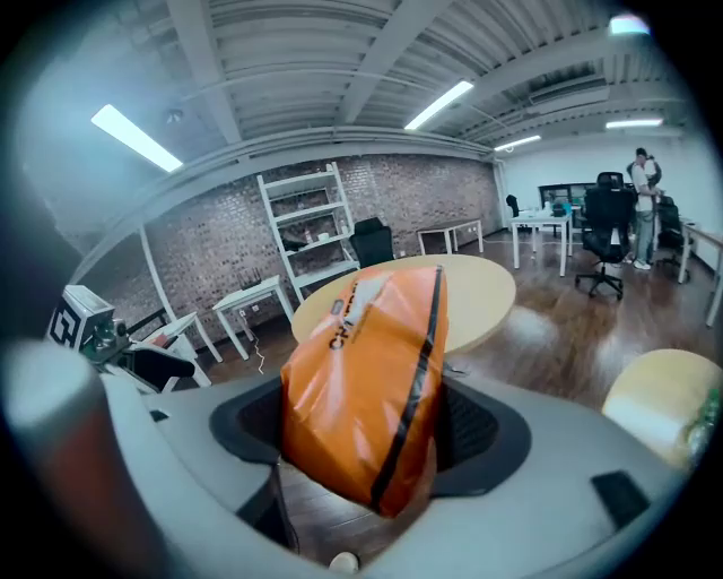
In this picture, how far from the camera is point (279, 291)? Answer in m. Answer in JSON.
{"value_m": 1.84}

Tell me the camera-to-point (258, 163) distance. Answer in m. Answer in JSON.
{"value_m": 2.05}

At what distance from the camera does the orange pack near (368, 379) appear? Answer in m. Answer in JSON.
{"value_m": 0.08}

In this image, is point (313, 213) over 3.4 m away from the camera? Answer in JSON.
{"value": false}

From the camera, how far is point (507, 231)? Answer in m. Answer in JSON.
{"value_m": 4.44}

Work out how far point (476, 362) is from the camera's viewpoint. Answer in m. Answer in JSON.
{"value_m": 1.01}

